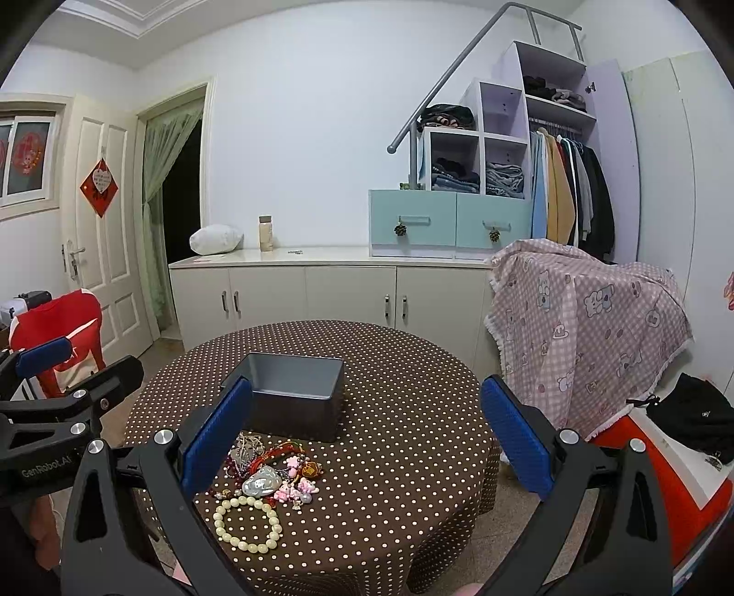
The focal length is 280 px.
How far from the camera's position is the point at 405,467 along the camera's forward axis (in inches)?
10.55

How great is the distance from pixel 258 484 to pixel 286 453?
0.061m

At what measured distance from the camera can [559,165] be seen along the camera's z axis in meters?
0.948

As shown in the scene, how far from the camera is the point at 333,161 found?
56.53 inches

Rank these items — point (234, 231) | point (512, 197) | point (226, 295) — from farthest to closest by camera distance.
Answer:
point (234, 231)
point (226, 295)
point (512, 197)

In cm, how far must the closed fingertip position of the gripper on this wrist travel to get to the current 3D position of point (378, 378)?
32.7

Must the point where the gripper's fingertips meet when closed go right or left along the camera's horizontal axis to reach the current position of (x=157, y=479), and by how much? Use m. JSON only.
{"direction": "left", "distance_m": 0.054}

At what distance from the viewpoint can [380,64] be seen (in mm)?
1231

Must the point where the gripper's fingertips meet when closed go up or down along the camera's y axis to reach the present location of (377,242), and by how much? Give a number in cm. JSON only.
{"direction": "up", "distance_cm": 27.3}

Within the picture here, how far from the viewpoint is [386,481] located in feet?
0.822

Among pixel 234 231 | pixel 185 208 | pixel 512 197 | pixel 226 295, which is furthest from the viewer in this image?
pixel 185 208

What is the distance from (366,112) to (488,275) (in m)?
1.101

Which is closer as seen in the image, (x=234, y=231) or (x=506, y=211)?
(x=506, y=211)

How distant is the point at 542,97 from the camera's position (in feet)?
3.107

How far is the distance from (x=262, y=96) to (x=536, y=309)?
1840 millimetres

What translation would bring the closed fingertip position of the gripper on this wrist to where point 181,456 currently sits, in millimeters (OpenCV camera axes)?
(-53, 8, -71)

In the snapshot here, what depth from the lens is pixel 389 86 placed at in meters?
1.275

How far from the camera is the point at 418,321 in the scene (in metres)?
1.168

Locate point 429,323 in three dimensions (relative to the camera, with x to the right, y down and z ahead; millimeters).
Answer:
(263, 107, 1168)

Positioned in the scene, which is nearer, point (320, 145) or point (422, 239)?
point (422, 239)

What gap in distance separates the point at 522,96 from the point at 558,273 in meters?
0.930

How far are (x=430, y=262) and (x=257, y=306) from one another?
771 millimetres

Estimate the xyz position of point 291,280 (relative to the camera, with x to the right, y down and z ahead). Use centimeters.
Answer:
(-31.5, -7.4, 116.4)

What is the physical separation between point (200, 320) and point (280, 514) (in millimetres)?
1305

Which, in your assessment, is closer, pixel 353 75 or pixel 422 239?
pixel 422 239

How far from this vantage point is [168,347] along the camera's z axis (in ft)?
6.174

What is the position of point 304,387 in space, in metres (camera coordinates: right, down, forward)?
(-0.071, 0.100, 0.305)
